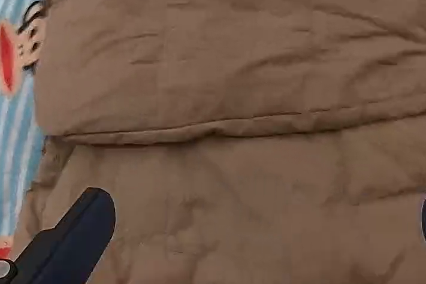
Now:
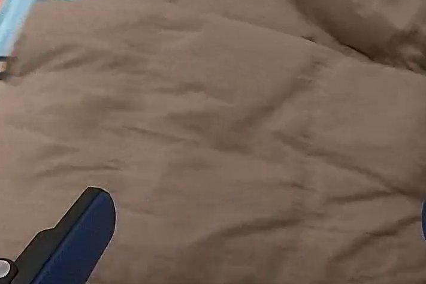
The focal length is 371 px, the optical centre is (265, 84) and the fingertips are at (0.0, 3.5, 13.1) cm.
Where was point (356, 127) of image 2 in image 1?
out of view
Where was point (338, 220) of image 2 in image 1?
[346, 52]
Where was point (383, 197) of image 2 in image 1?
[381, 36]
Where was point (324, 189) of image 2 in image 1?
[330, 31]
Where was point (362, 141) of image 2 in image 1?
out of view
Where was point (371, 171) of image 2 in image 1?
[367, 17]
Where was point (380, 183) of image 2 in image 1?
[377, 26]
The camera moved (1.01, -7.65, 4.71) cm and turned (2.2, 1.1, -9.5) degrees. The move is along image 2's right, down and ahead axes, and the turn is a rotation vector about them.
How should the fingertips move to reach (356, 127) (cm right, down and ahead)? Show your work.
Same point in image 1: out of view, so can't triangulate
Estimated depth ~ 21.7 cm
Right of the camera = (x - centre x) * depth / focal length = (356 - 265) * 21.7 / 371 = 5.3 cm
Down from the camera = (y - centre y) * depth / focal length = (127 - 84) * 21.7 / 371 = 2.5 cm
Offset = (right, down, depth) - fingertips = (5.3, 2.5, 21.7) - (0.0, 3.5, 13.1) = (5.3, -1.0, 8.6) cm
Would the fingertips close on that exact spot? no
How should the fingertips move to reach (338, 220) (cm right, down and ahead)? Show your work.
Same point in image 1: (346, 52)
Lens distortion: large, but it mostly cancels out here
Corrected for the turn = (346, 52) rotated by (-2.2, -1.1, 9.5) degrees = (341, 79)
Parallax in y = 79 - 220 = -141 px
Pixels from centre = 79 - 84 = -5 px
Depth = (focal length * move down - pixels from centre * move ahead) / parallax = (371 * (-7.65) - (-5) * 4.71) / (-141) = (-2838.15 - (-23.55)) / (-141) = -2814.6 / (-141) = 20.0 cm
Right of the camera ~ 4.2 cm
Down from the camera ~ 7.8 cm
Offset = (right, down, depth) - fingertips = (4.2, 7.8, 20.0) - (0.0, 3.5, 13.1) = (4.2, 4.3, 6.9) cm
Would the fingertips close on that exact spot? no
